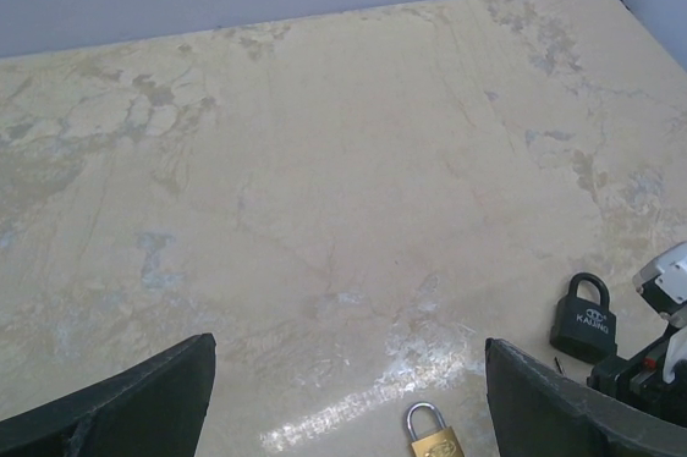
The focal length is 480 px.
[request] Suppose a detector swapped the horizontal pixel positions of the brass padlock at (438, 453) and the black padlock at (584, 325), with x growing rightward. Would the x-value it gives the black padlock at (584, 325) be too large or too small?
[reply] too small
[request] If the gripper and the black padlock at (584, 325) were listed in the camera's left-to-right order, would the black padlock at (584, 325) come first?
[reply] no
